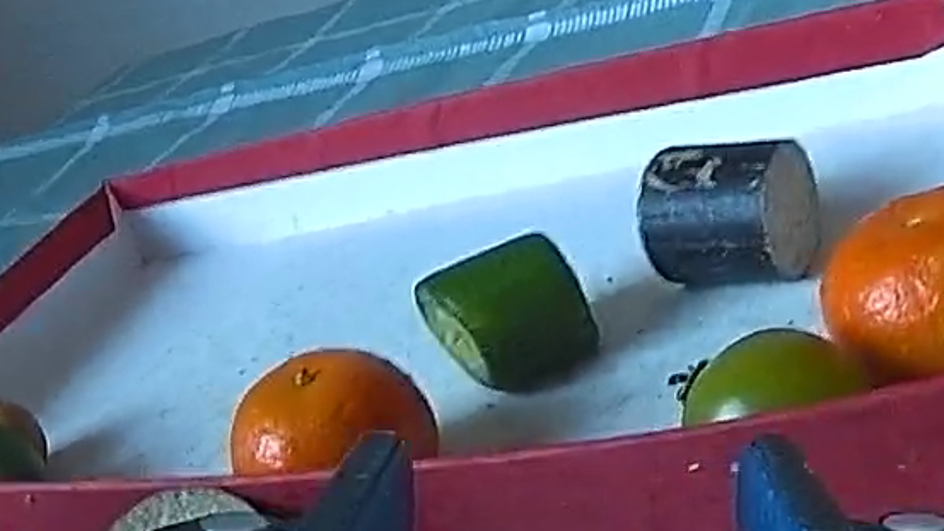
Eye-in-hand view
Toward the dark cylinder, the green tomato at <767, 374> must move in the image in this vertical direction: up.
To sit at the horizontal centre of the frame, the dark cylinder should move left.
